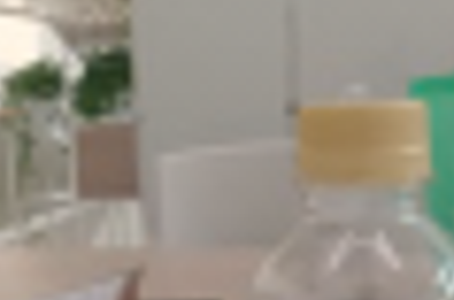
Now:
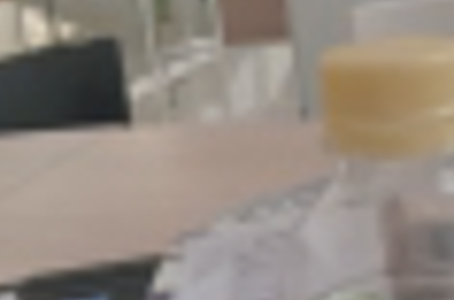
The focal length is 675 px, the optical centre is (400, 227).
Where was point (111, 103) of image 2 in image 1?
out of view
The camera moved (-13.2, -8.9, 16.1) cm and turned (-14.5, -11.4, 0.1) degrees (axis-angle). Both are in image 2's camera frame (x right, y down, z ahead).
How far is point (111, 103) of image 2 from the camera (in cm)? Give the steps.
In image 1: out of view, so can't triangulate
Depth by eye ~ 143.3 cm
